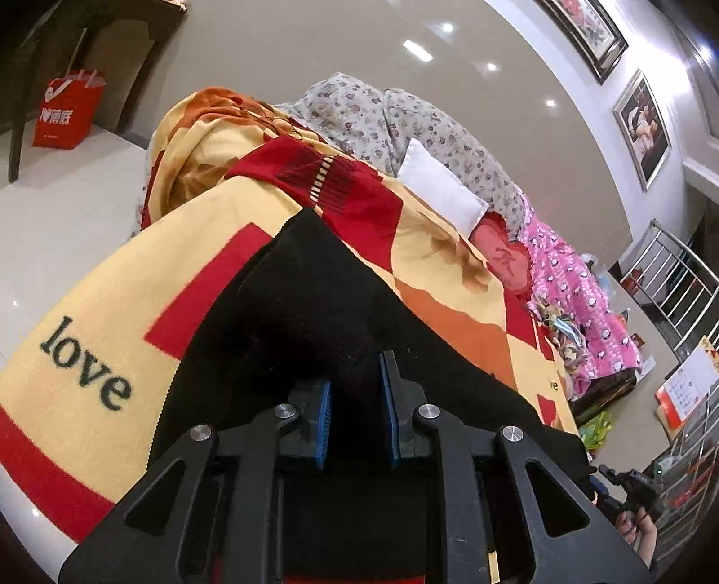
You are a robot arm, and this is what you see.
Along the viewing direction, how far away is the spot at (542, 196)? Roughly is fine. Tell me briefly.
Somewhere near 52 in.
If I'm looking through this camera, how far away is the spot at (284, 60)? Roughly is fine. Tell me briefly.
Roughly 35 in.
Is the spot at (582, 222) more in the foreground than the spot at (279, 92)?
Nope
